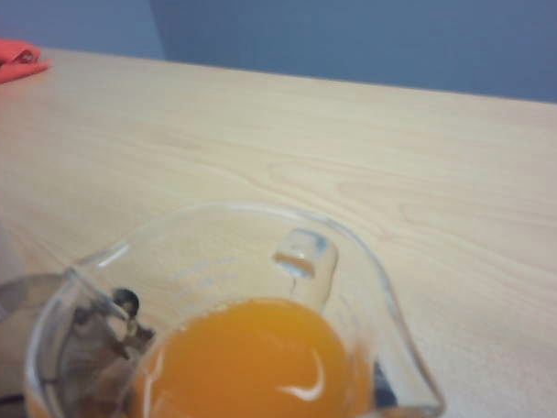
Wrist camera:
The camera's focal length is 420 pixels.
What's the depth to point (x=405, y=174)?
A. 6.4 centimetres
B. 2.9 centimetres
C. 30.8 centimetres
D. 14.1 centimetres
C. 30.8 centimetres
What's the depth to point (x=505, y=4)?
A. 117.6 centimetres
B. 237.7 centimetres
A. 117.6 centimetres
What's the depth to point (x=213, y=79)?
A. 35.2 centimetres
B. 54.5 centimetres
B. 54.5 centimetres
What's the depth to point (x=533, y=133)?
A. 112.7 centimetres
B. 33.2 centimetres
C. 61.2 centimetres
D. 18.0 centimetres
B. 33.2 centimetres
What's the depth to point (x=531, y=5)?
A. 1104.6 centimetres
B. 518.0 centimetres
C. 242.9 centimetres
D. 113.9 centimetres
D. 113.9 centimetres
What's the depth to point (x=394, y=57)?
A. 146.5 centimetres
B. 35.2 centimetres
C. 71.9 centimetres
A. 146.5 centimetres
